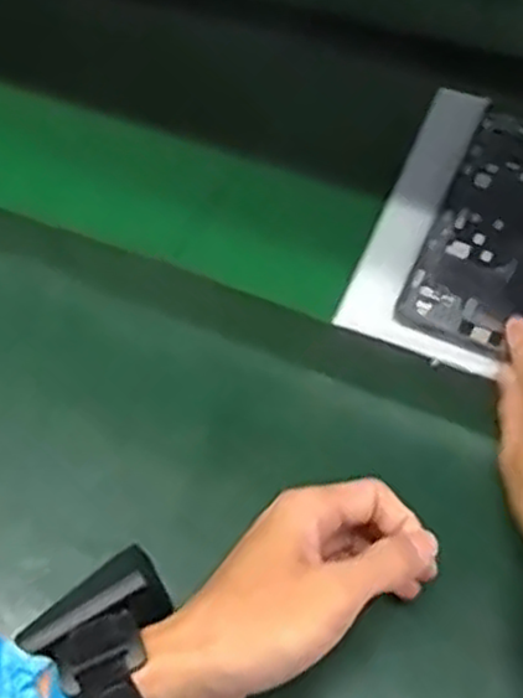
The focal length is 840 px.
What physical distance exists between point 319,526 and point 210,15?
2.003 ft

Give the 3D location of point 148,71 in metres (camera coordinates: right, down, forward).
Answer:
(-0.117, -0.288, 0.840)

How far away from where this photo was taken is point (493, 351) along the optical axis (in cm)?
54.9

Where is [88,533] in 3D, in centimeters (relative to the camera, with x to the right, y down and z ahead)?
(-9.8, 10.1, 49.4)

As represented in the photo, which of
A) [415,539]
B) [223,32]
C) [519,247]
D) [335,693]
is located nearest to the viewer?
[415,539]

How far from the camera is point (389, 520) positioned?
428 millimetres

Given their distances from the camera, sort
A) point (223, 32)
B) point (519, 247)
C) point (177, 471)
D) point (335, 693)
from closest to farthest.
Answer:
point (335, 693) < point (177, 471) < point (519, 247) < point (223, 32)

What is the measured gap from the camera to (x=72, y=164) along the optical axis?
2.110 feet

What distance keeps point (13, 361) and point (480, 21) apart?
63.0 cm

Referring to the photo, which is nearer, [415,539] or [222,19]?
[415,539]

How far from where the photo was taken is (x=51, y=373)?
1.756ft

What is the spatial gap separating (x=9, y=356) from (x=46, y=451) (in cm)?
7.0

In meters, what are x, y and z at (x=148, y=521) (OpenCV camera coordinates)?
(-0.064, 0.095, 0.496)

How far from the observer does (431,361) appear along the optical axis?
0.533 m

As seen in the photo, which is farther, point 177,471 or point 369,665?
point 177,471

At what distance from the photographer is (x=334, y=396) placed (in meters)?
0.530

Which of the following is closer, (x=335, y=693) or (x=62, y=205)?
(x=335, y=693)

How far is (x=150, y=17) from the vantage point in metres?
0.840

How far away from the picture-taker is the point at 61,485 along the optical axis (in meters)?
0.505

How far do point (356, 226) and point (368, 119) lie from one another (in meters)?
0.222

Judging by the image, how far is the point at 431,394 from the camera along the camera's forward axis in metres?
0.523

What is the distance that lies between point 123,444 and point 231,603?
169 millimetres

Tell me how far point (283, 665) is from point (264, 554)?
45 mm
